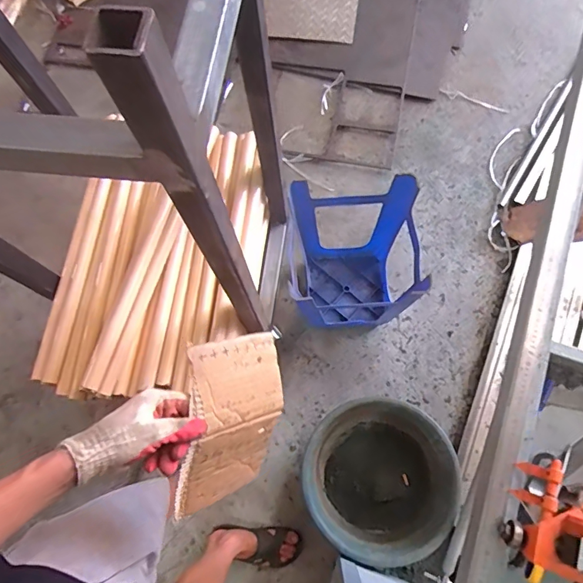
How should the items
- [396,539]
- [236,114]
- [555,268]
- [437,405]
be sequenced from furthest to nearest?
1. [236,114]
2. [437,405]
3. [396,539]
4. [555,268]

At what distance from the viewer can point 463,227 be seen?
1.498 metres

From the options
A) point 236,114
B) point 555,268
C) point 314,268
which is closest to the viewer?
point 555,268

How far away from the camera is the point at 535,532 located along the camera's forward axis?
63.5 centimetres

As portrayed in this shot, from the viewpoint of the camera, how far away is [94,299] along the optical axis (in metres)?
0.875

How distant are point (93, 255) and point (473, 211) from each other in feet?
3.998

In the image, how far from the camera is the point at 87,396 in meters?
0.809

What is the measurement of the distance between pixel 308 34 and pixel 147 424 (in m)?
1.745

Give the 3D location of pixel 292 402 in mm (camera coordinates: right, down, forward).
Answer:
(3, 336, 1340)

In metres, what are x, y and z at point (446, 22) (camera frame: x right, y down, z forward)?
(0.626, -1.082, 1.759)

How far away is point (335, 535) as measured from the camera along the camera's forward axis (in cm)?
113.4

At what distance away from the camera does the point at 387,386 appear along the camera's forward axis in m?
1.358

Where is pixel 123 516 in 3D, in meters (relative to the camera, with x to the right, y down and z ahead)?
(-0.268, 0.359, 0.709)

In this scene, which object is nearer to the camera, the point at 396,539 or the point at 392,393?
the point at 396,539

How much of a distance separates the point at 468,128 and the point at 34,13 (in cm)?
180.9

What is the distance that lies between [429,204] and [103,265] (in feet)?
3.602

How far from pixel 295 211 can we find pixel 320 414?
60.9 centimetres

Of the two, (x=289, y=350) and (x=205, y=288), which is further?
(x=289, y=350)

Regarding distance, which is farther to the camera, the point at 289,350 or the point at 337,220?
the point at 337,220

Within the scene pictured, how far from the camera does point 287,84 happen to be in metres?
1.703

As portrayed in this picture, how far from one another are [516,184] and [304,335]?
90.3 cm

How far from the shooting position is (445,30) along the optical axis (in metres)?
1.738

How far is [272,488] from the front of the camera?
1.281 m
